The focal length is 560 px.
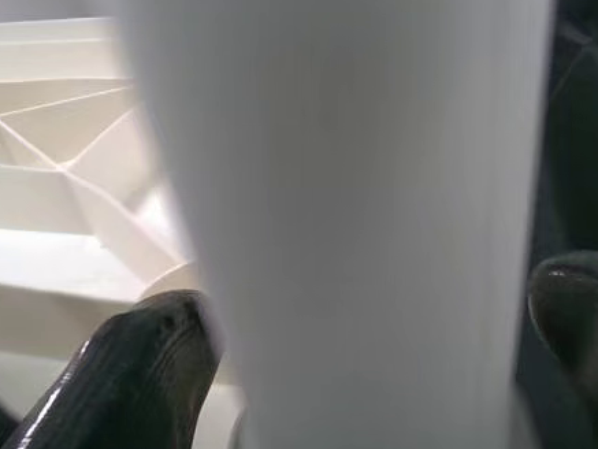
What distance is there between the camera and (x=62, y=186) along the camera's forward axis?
13.09 inches

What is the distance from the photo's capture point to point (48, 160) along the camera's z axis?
1.261 ft

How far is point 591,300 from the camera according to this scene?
80mm

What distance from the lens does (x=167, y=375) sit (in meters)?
0.075

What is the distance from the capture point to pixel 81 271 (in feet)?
0.940

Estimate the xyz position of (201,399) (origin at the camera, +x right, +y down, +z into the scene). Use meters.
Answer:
(-0.015, 0.026, 0.084)

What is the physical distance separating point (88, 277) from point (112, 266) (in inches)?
0.60

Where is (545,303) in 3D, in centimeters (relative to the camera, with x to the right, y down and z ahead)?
(4.1, 1.3, 9.0)

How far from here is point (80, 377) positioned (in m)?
0.067

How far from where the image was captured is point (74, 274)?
0.283 metres

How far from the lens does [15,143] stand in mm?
397

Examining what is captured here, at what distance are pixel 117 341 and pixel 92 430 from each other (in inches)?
0.59

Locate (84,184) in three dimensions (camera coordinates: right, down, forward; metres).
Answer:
(-0.123, -0.023, 0.327)

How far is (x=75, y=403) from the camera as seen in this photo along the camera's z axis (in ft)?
0.205
